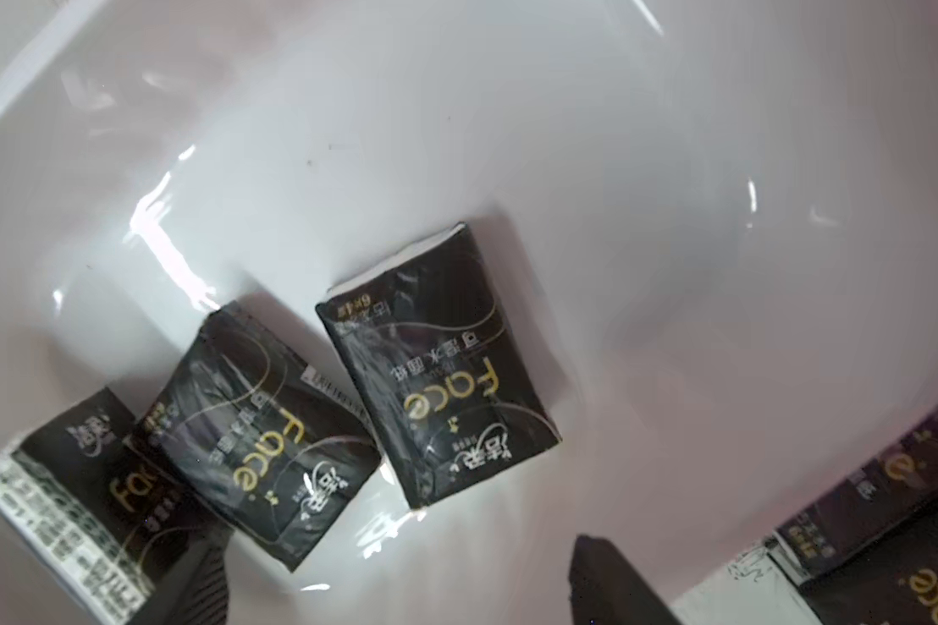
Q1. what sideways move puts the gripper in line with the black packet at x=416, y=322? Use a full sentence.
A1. The horizontal offset in the image from the tool tip to the black packet at x=416, y=322 is 3 millimeters to the right.

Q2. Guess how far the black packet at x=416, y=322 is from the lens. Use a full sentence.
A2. In camera coordinates, the black packet at x=416, y=322 has a depth of 155 millimeters.

